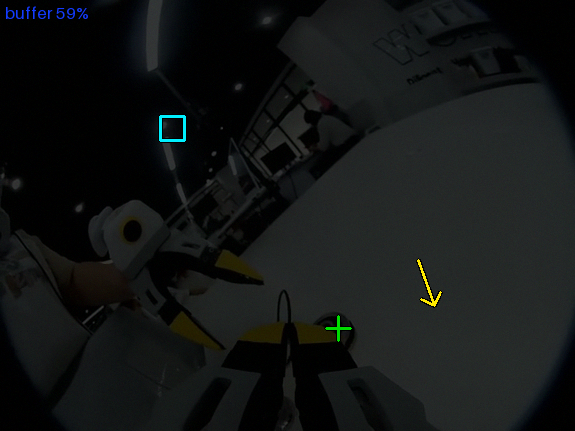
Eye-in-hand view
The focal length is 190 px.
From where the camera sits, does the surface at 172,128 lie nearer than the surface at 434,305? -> no
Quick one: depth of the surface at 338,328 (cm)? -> 14.0 cm
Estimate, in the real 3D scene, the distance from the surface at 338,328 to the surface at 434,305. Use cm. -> 8.3 cm
